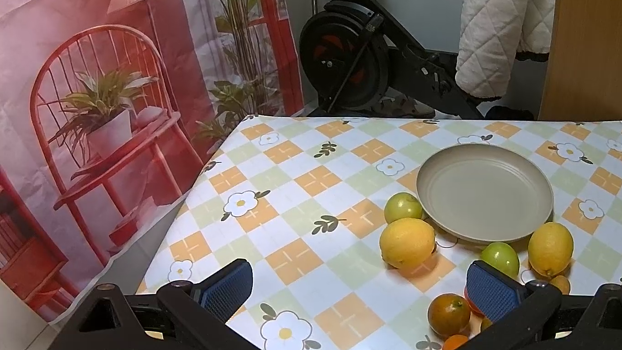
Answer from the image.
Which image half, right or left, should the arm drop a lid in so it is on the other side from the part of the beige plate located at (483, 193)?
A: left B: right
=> A: left
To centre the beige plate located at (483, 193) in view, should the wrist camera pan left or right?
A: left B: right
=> B: right
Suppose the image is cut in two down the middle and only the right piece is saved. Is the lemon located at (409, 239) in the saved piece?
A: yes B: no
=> A: yes
